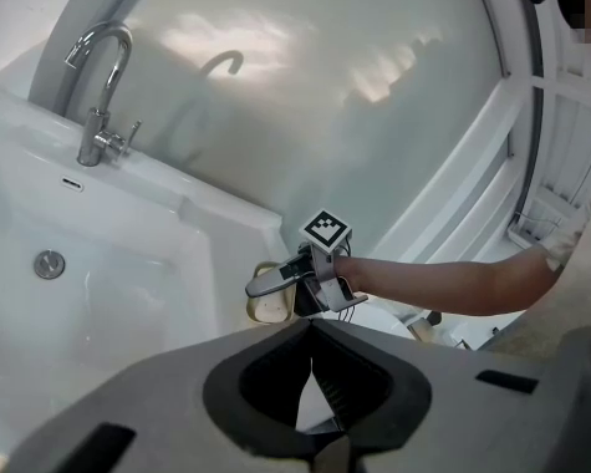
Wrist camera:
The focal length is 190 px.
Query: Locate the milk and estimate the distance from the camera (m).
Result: No milk in view.
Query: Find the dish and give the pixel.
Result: 266,304
